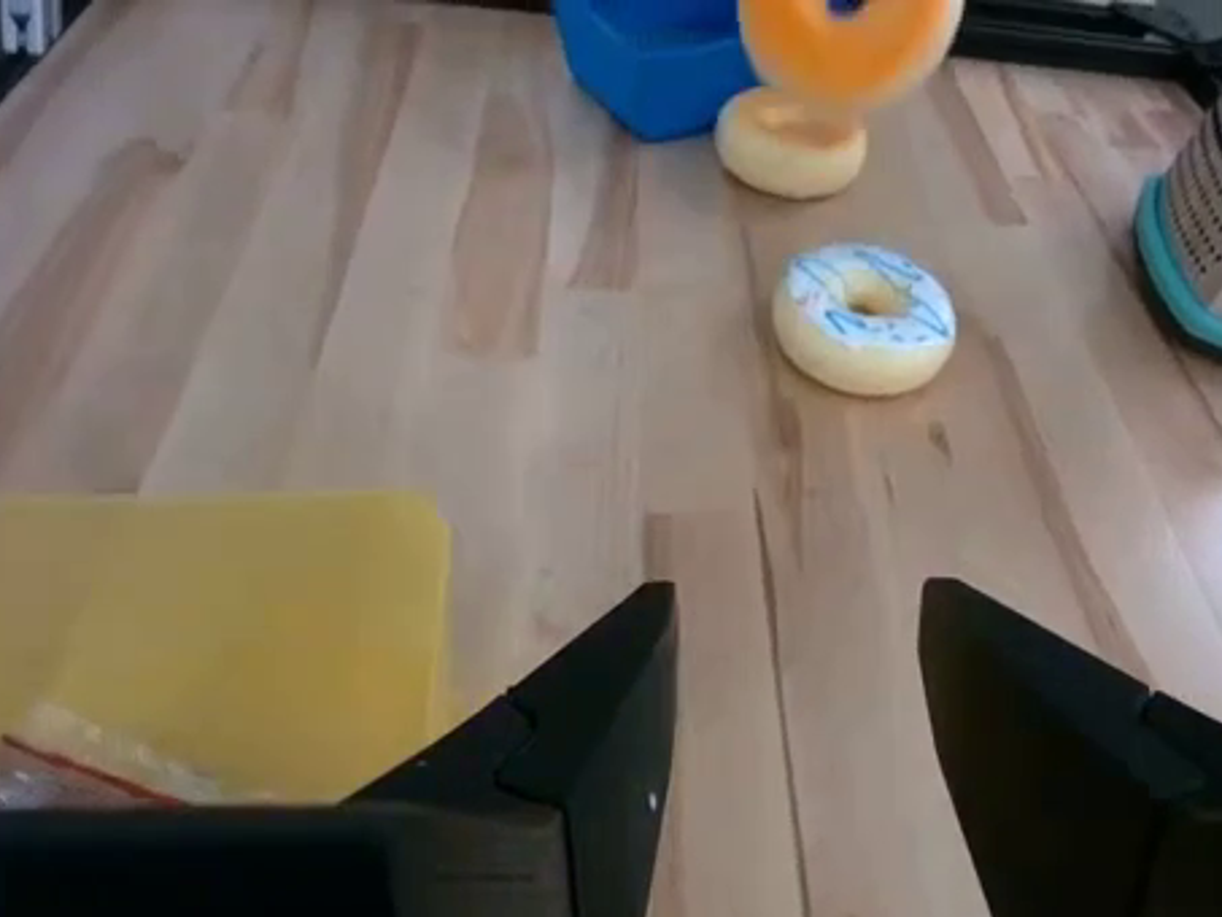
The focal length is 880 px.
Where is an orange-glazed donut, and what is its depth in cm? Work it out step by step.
Position in the image: (842, 57)
Opposite edges: (751, 53), (942, 53)
Size in the image = 942 - 751 = 191 px
Actual size ≈ 7.1 cm
Depth = focal length · actual size / size in the image = 880 · 7.1 / 191 = 32.7 cm
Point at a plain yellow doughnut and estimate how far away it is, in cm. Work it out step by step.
Position in the image: (789, 149)
Opposite edges: (719, 122), (855, 174)
Size in the image = √((855 - 719)² + (174 - 122)²) = 146 px
Actual size ≈ 7.8 cm
Depth = focal length · actual size / size in the image = 880 · 7.8 / 146 = 47.0 cm
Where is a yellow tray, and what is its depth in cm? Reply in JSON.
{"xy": [219, 621], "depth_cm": 26.8}
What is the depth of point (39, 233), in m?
0.38
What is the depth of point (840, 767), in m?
0.28
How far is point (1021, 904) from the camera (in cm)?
8.0
